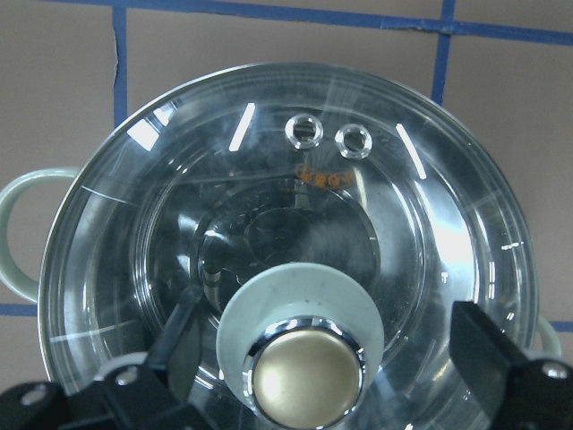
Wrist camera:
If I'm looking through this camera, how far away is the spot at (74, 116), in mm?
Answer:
Somewhere near 312 mm.
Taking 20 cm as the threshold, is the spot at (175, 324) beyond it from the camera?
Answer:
no
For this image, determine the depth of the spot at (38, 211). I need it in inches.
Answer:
It's 12.6 in away.
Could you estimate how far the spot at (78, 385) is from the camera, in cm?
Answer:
The depth is 19.8 cm.
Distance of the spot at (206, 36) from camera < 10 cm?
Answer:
no
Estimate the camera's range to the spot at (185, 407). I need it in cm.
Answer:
Looks like 8.2 cm.
